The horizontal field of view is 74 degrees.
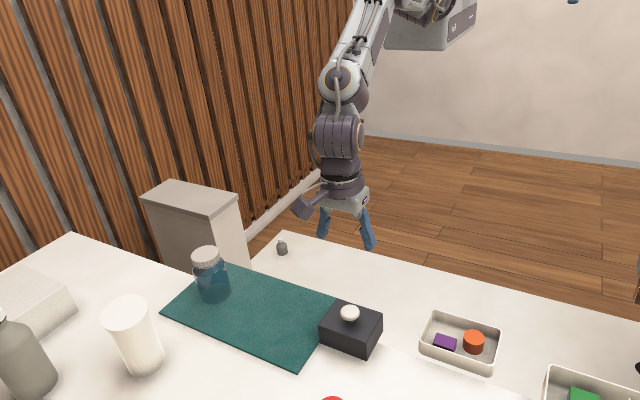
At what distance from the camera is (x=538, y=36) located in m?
2.728

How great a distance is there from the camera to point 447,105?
323.8cm

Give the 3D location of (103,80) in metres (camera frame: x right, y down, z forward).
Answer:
(-0.761, -0.420, 1.488)

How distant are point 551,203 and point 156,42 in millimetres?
2240

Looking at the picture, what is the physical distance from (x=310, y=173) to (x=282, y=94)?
0.642m

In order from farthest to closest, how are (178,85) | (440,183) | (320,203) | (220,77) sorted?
(440,183) → (220,77) → (178,85) → (320,203)

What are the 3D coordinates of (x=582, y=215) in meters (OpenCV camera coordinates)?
(1.452, 0.086, 2.340)

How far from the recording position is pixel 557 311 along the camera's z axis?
1712 mm

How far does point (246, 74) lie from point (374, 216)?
1078 mm

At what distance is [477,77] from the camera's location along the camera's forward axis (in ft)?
9.949

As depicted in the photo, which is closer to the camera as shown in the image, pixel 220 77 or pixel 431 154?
pixel 220 77

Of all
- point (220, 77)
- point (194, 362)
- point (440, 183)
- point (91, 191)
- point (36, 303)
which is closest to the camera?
point (194, 362)

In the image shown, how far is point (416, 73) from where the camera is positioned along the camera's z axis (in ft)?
10.614

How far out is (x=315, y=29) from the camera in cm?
261.9

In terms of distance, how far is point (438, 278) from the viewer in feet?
6.362

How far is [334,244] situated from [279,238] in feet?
0.963

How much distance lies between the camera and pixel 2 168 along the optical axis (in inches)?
49.79

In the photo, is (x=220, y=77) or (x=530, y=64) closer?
(x=220, y=77)

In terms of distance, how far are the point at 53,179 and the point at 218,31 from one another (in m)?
0.966

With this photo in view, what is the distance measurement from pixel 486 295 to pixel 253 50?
5.368ft

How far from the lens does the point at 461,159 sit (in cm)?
305.0

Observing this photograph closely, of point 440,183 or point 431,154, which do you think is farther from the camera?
point 431,154

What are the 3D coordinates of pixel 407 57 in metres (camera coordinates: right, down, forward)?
(0.664, -1.081, 3.209)
